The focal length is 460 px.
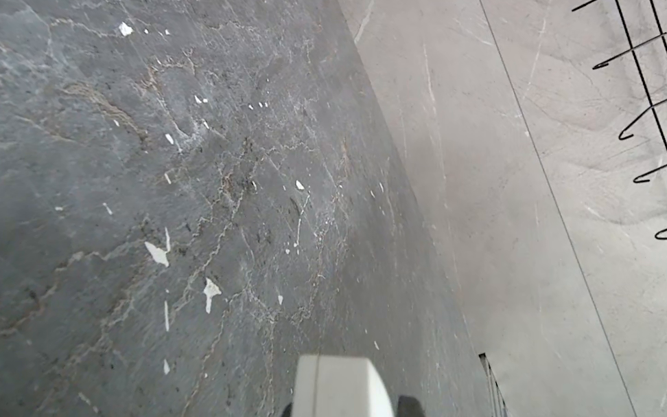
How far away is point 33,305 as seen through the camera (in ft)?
0.335

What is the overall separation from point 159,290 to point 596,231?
66.5cm

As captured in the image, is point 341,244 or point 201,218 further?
point 341,244

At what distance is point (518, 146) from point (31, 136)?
639 mm

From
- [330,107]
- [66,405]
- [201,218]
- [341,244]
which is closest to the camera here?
[66,405]

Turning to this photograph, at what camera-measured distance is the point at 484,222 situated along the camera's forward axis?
0.687 metres

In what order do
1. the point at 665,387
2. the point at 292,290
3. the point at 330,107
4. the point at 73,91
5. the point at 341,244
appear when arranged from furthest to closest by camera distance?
the point at 665,387 → the point at 330,107 → the point at 341,244 → the point at 292,290 → the point at 73,91

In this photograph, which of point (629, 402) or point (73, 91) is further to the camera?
point (629, 402)

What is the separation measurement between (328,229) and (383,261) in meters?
0.104

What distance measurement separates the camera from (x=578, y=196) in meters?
0.643

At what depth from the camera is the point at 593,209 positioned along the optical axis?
0.641 m

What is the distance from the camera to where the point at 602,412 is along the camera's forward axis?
0.707 meters

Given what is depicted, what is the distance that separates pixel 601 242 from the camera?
649 mm

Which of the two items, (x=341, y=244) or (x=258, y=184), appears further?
(x=341, y=244)

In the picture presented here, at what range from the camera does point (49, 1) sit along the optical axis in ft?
0.433

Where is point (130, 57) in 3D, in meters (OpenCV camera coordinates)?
(-0.070, -0.049, 0.158)

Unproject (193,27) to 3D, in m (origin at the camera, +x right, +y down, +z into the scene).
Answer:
(-0.063, -0.077, 0.206)

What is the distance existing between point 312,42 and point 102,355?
0.336 meters

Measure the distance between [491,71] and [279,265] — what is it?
537 mm

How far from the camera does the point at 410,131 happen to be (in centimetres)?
68.1

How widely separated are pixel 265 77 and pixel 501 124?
47.7cm

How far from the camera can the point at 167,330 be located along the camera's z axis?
13.5cm

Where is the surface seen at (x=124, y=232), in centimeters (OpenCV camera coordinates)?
(-5.8, 0.6, 13.2)
